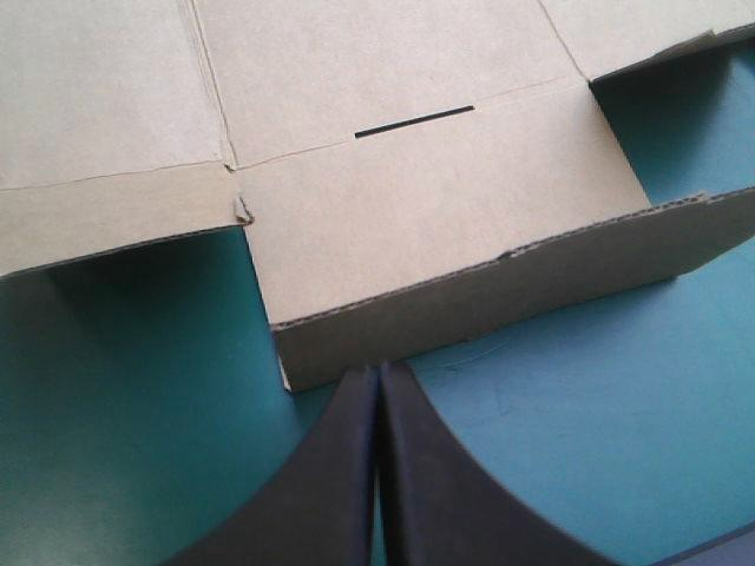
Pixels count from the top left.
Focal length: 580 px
Are you pointing at the box at (353, 60) closely enough that the miss is under 2.5 cm? Answer in JSON.

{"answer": false}

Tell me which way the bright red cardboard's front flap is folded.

The cardboard is plain brown rather than bright red, and its front flap is bent upward.

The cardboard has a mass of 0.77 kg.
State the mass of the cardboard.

The cardboard has a mass of 0.77 kg.

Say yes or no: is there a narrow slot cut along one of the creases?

Yes, there is.

Along the gripper's forward direction, how far do the fingertips have left to the box at (353, 60), in centimeters? Answer in JSON.

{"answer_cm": 20.7}

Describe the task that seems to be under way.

A robot or hand-held gripper seems to be folding or unfolding a cardboard box.

